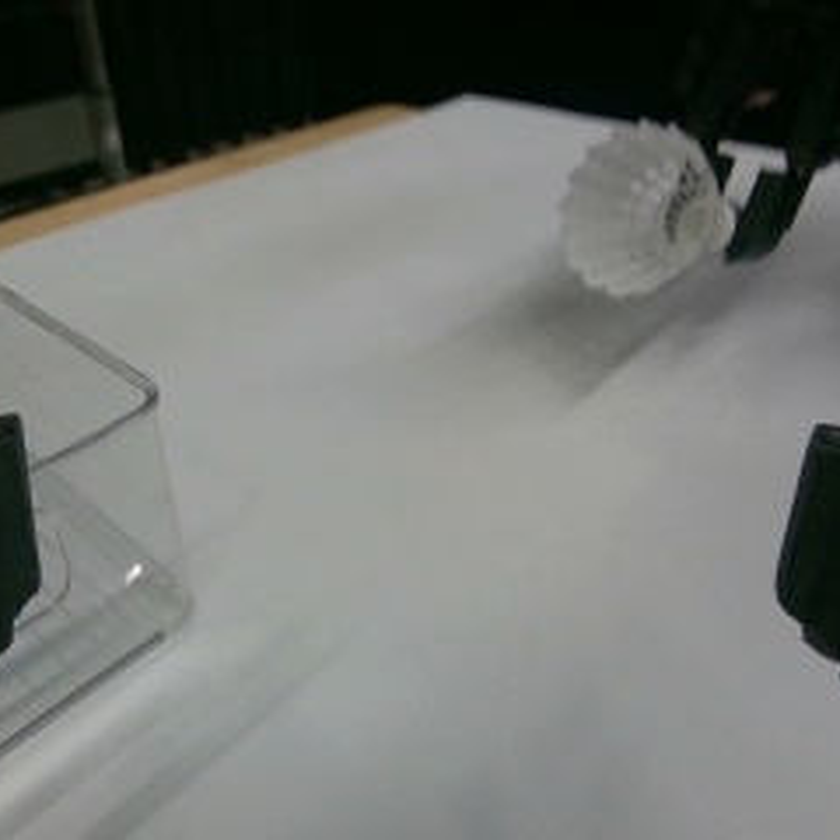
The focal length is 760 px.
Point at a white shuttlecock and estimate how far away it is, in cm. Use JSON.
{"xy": [649, 211], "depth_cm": 29.2}
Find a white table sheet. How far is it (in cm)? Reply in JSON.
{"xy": [488, 656], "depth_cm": 21.5}
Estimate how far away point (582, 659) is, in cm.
21.3
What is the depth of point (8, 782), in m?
0.187
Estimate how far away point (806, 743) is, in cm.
19.1
